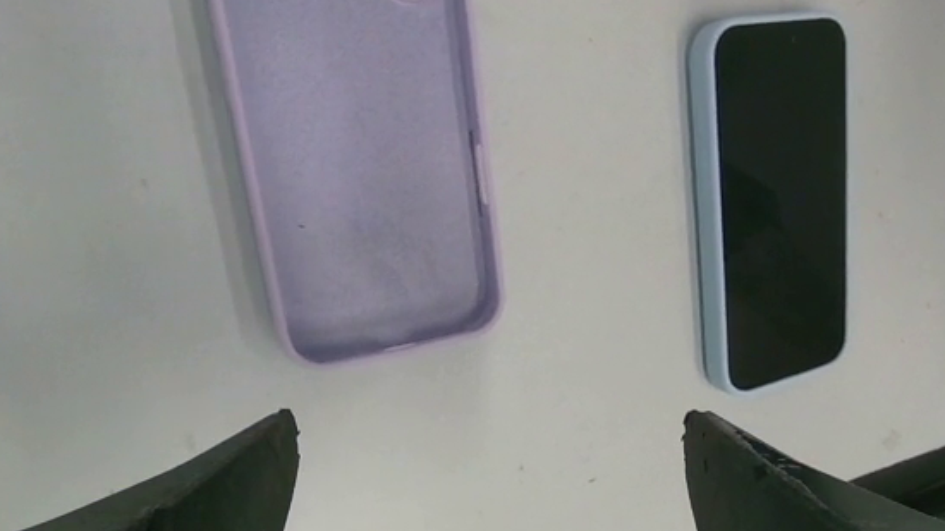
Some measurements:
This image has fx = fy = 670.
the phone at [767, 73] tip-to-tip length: 147 millimeters.
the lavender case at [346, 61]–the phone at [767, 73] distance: 161 millimeters.
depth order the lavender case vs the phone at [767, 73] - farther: The phone.
